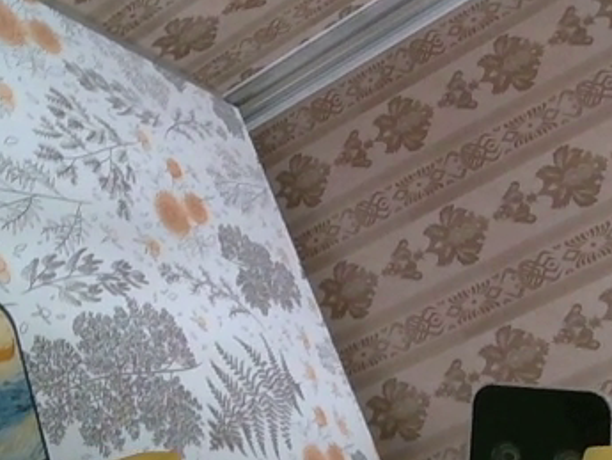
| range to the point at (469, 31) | 75.3 cm |
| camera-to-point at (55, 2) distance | 60.1 cm |
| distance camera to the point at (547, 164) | 70.0 cm |
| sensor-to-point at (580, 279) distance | 67.0 cm |
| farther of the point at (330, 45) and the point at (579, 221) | the point at (330, 45) |
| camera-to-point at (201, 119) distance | 70.0 cm |
